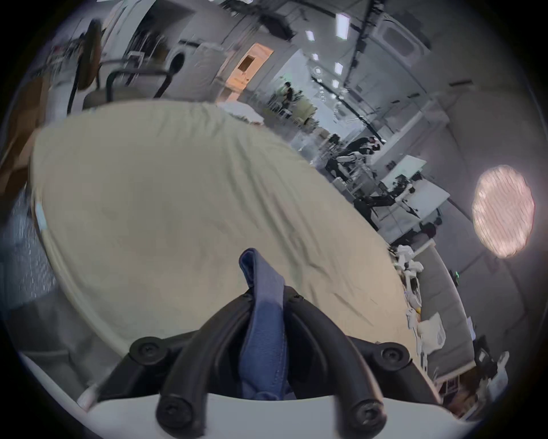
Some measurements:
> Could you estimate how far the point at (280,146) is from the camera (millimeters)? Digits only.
957
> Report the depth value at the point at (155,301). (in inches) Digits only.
6.1
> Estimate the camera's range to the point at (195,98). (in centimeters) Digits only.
170.6
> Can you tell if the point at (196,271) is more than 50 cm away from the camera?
no
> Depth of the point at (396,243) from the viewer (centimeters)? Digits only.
267.3
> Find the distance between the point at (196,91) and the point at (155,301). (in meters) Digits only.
2.564
